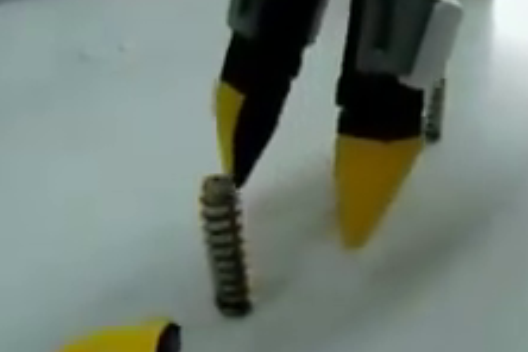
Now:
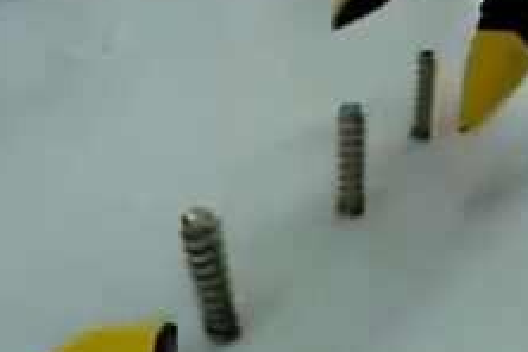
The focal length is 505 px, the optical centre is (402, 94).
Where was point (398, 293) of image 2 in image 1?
[401, 285]
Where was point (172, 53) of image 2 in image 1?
[186, 58]
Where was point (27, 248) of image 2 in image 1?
[35, 230]
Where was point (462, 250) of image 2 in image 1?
[466, 248]
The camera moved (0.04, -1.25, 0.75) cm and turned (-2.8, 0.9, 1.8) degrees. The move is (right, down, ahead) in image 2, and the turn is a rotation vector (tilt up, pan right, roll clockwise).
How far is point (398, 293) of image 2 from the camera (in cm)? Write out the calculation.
Same point in image 1: (401, 285)
Lens distortion: too large to triangulate
Depth ≈ 20.2 cm
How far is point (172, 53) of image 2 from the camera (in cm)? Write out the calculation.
Same point in image 1: (186, 58)
Lens distortion: too large to triangulate
Depth ≈ 47.6 cm
